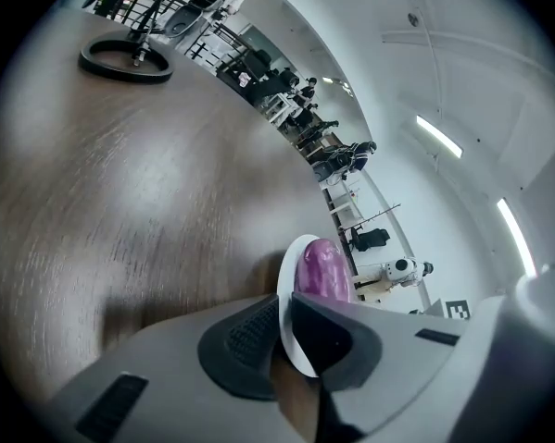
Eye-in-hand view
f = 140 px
Depth estimate for pixel (293, 173), please. In m, please. Roughly is fine.

I'd say 0.3 m.

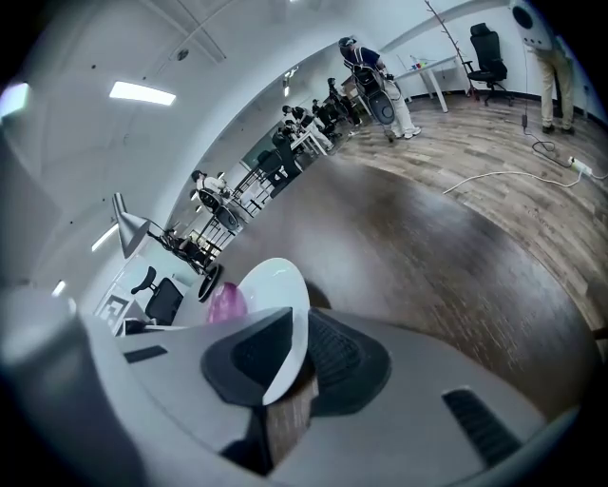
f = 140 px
Depth estimate for pixel (170, 198), please. In m, please. Roughly is fine.

I'd say 3.2 m.

